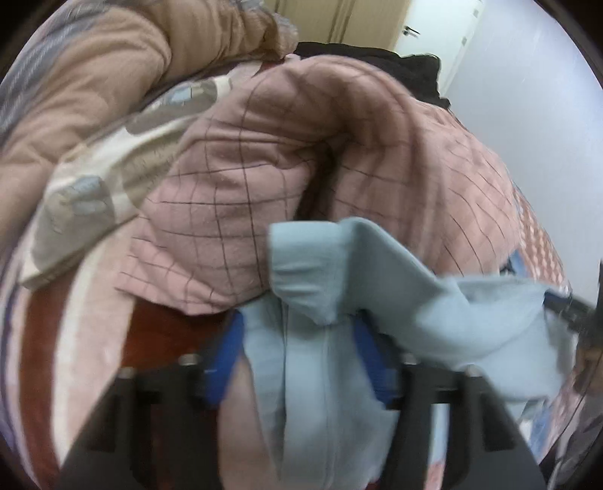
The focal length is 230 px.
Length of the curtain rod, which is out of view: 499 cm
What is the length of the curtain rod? The curtain rod is 499 cm long.
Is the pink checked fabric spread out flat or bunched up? The pink checked fabric is bunched up.
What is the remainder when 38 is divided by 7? The remainder is 3.
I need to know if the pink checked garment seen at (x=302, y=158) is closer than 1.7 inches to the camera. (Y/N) N
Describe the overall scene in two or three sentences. A robot gripper with dark jaws and blue parts is in front of a pile of fabrics, including a light blue cloth and a bunched pink checked one. Other patterned and striped fabrics lie around them. A pale wall and a white door are visible in the background.
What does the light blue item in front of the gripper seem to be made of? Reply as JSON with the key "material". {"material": "fabric"}
